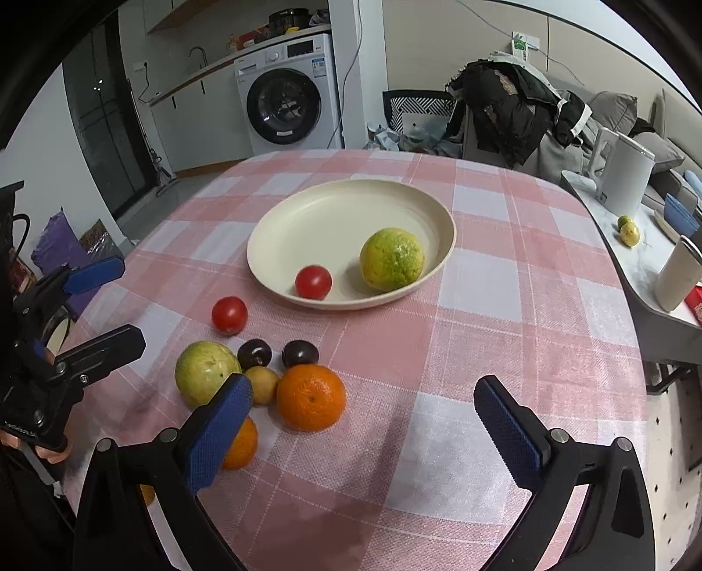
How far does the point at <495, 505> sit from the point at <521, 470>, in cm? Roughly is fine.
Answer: Roughly 7 centimetres in a straight line.
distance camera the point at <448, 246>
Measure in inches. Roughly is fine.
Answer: 8 inches or so.
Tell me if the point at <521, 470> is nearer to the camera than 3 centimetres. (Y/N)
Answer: N
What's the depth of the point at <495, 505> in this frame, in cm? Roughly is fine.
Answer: I'd say 10 centimetres.
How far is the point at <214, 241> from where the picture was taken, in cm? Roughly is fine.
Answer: 26 centimetres or so.
